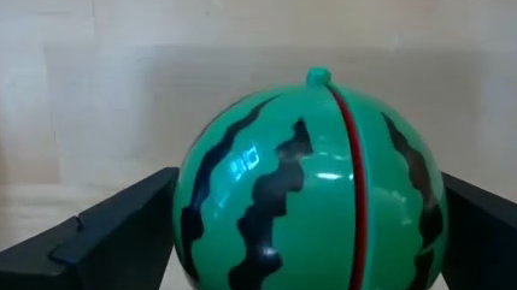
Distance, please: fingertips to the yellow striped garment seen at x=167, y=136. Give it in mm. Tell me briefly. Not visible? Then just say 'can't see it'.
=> can't see it
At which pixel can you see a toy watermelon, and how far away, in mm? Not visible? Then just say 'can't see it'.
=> x=311, y=206, 69 mm
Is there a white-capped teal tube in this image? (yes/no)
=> no
